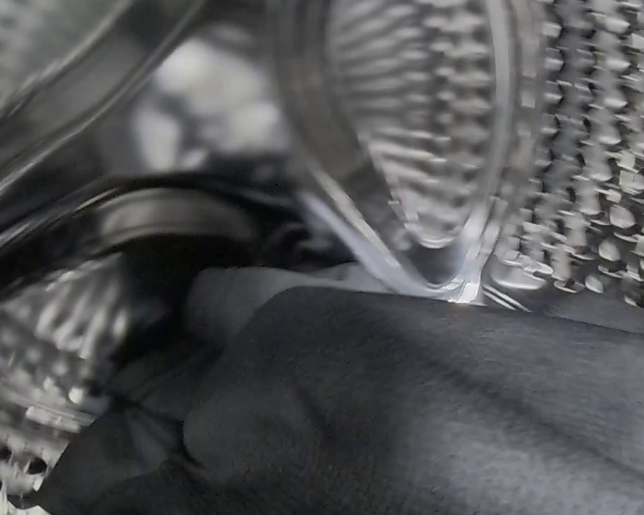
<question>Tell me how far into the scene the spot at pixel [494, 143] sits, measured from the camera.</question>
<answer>Maybe 13 inches.</answer>
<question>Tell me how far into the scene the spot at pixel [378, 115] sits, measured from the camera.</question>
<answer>Maybe 10 inches.</answer>
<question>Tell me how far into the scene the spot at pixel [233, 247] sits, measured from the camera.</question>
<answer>Maybe 9 inches.</answer>
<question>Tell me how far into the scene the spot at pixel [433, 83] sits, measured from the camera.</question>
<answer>Maybe 11 inches.</answer>
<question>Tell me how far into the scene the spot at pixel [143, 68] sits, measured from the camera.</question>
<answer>Maybe 7 inches.</answer>
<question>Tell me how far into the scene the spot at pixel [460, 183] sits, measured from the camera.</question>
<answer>Maybe 13 inches.</answer>
